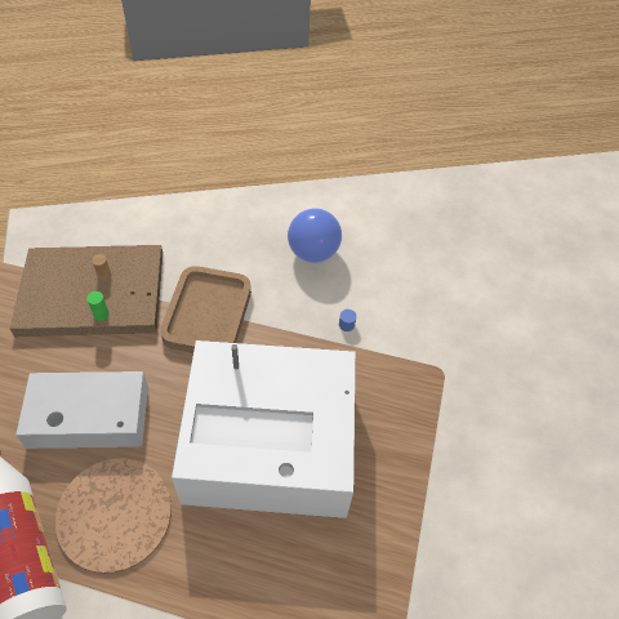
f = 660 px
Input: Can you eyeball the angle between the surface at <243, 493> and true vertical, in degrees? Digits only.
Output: 0
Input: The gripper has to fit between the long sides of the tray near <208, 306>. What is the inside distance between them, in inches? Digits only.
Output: 2.6
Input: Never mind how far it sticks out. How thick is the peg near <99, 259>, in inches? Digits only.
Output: 0.6
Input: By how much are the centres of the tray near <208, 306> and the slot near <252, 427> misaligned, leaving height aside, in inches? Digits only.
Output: 6.9
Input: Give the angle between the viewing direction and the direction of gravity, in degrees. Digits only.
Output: 35
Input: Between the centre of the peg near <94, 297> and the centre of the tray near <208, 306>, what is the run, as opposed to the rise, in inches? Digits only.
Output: 4.4
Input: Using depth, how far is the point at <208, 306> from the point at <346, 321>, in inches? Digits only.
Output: 6.0
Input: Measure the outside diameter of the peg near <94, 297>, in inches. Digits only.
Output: 0.7
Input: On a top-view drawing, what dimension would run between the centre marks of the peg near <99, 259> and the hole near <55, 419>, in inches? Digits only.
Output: 7.2
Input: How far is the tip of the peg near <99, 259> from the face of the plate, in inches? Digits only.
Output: 1.1
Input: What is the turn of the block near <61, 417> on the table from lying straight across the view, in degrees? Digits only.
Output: 3
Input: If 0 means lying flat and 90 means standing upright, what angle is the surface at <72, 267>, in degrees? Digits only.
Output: 0
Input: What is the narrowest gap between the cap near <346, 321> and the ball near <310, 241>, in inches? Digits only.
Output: 2.6
